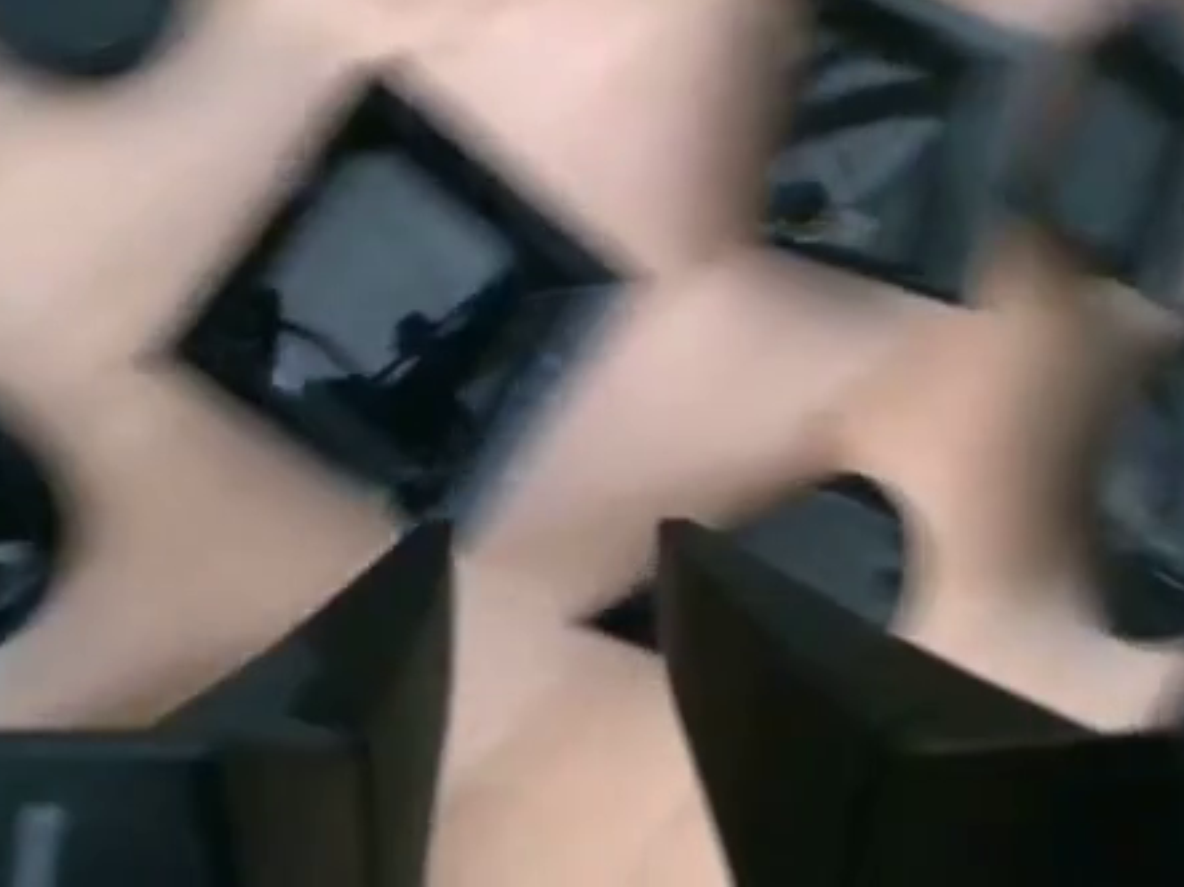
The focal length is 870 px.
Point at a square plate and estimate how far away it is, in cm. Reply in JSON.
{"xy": [396, 324], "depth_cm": 16.1}
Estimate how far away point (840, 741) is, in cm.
6.1
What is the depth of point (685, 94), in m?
0.183
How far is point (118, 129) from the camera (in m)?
0.149
